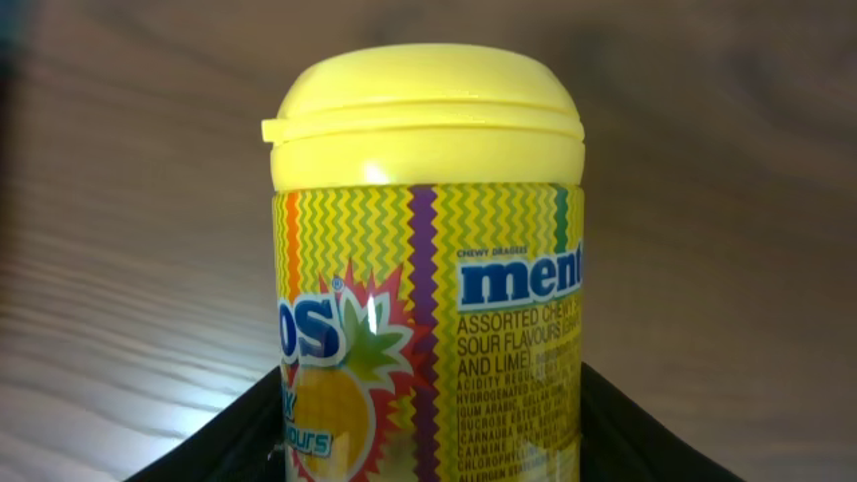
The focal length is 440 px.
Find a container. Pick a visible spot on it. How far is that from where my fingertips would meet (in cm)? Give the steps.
Where the fingertips would meet: at (423, 398), depth ≈ 9.5 cm
Container: at (423, 134), depth ≈ 6.3 cm
Ahead = object depth - fingertip depth = 6.3 - 9.5 = -3.2 cm
Right of the fingertips ≈ 0.0 cm
Down from the fingertips ≈ -5.0 cm
Straight-line distance = sqrt(ahead^2 + right^2 + down^2) = sqrt((-3.2)^2 + 0.0^2 + (-5.0)^2) = 5.9 cm
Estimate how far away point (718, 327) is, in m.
0.194
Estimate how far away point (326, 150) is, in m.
0.066
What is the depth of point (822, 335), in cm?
19.1
